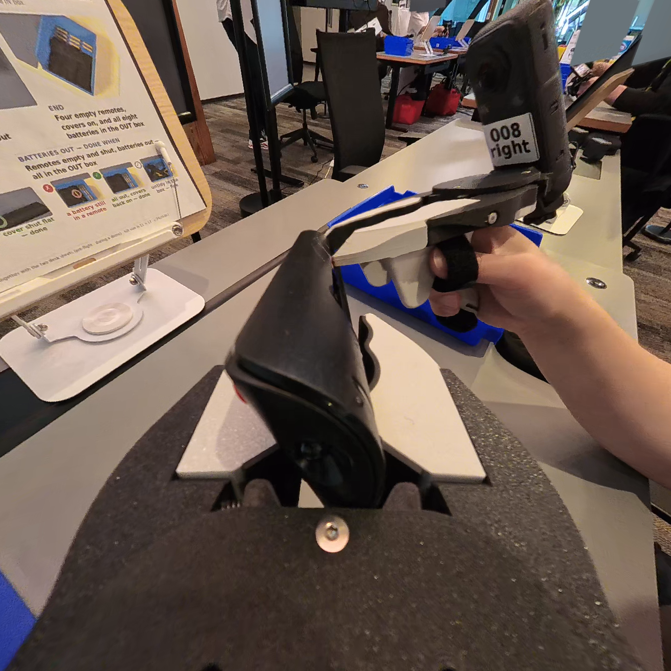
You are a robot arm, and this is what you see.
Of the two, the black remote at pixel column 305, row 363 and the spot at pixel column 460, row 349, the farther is the spot at pixel column 460, row 349.
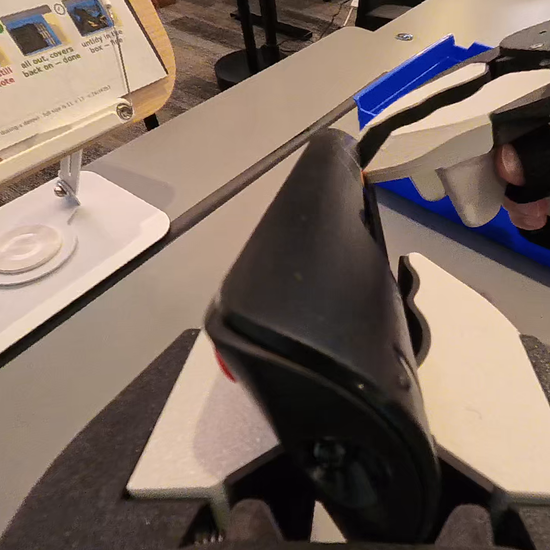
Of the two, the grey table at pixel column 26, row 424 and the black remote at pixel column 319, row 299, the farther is the grey table.
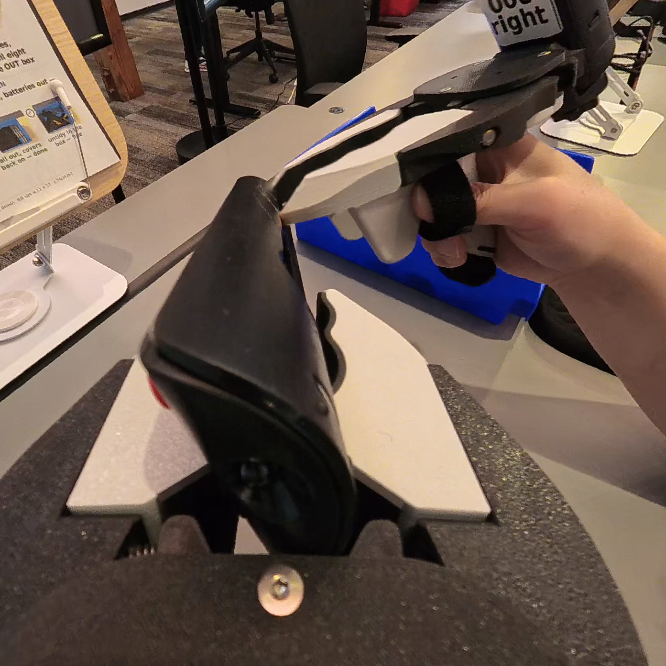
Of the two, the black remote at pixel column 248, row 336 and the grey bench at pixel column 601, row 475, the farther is the grey bench.
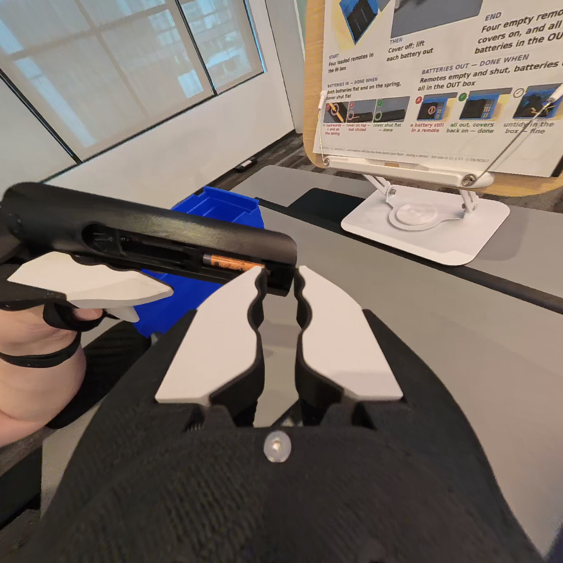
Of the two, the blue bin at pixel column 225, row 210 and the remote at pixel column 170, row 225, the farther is the blue bin.
